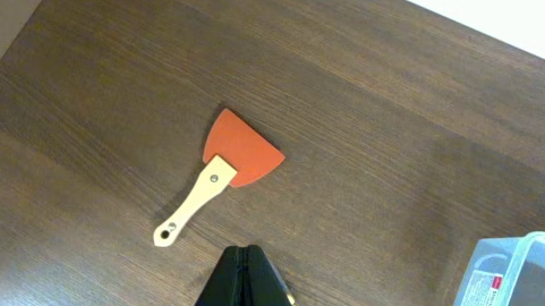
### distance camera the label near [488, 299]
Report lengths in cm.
37 centimeters

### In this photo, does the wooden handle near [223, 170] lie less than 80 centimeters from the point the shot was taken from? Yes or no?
yes

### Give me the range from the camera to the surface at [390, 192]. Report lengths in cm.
47 centimeters

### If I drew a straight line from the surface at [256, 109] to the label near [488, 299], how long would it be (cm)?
32 centimeters

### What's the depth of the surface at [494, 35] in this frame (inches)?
20 inches

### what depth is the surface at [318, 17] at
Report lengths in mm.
512 millimeters

